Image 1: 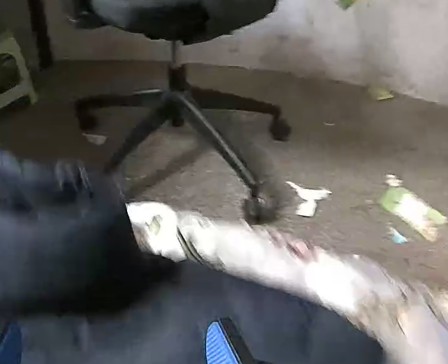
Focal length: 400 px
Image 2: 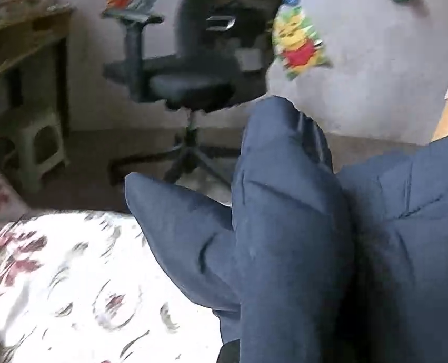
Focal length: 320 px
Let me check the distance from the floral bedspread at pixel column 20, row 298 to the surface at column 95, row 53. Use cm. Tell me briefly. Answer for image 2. The distance is about 153.8 centimeters.
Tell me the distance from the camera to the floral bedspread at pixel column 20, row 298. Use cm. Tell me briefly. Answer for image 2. Maybe 31.9 centimeters.
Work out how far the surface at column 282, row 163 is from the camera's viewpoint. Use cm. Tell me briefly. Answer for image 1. Its depth is about 117.1 centimeters.
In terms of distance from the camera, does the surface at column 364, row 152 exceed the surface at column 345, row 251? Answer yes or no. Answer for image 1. Yes.
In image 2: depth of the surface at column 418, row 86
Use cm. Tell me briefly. The surface at column 418, row 86 sits about 186.8 centimeters away.
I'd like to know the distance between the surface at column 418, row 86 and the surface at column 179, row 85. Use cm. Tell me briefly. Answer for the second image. roughly 177.9 centimeters
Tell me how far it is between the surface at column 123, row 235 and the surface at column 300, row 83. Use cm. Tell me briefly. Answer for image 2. My estimate is 163.7 centimeters.
